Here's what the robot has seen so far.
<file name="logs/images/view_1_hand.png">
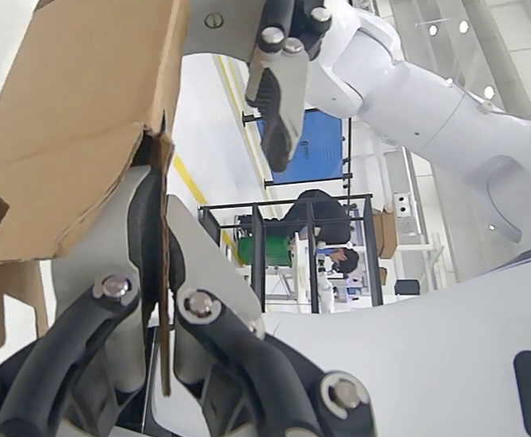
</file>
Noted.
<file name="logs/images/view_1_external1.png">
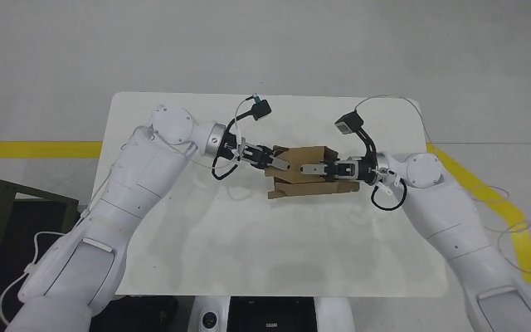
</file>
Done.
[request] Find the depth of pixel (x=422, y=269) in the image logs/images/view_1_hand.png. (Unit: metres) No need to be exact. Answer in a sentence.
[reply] Pixel (x=422, y=269) in the image logs/images/view_1_hand.png lies at roughly 5.4 metres from the camera.
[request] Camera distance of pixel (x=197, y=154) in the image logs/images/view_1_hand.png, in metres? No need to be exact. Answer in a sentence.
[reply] The depth of pixel (x=197, y=154) in the image logs/images/view_1_hand.png is 2.7 metres.
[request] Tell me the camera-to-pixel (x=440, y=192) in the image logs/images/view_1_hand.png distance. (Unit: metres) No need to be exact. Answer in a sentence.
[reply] Pixel (x=440, y=192) in the image logs/images/view_1_hand.png is at a depth of 5.2 metres.
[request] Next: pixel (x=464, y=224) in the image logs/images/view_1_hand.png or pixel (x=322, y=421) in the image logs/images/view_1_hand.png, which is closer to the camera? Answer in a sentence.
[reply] For pixel (x=464, y=224) in the image logs/images/view_1_hand.png versus pixel (x=322, y=421) in the image logs/images/view_1_hand.png, closer to the camera is pixel (x=322, y=421) in the image logs/images/view_1_hand.png.
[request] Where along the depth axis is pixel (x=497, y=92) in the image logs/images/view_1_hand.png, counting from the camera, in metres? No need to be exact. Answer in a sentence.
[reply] The z-distance from the camera to pixel (x=497, y=92) in the image logs/images/view_1_hand.png is 5.2 metres.
